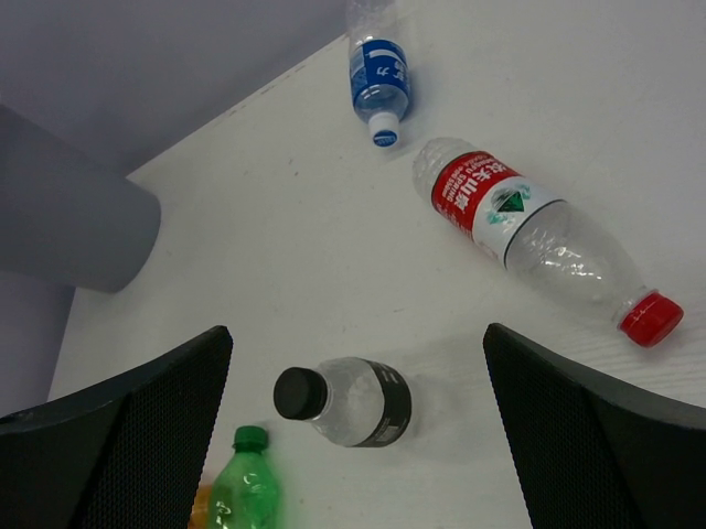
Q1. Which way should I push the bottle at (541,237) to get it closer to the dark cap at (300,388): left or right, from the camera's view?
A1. Left

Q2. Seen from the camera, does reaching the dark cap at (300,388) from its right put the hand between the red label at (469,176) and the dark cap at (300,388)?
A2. Yes

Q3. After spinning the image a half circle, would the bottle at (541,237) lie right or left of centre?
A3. Left

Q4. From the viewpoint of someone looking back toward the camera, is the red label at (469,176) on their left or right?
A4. Left

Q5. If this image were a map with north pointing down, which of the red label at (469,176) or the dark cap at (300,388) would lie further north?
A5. The dark cap

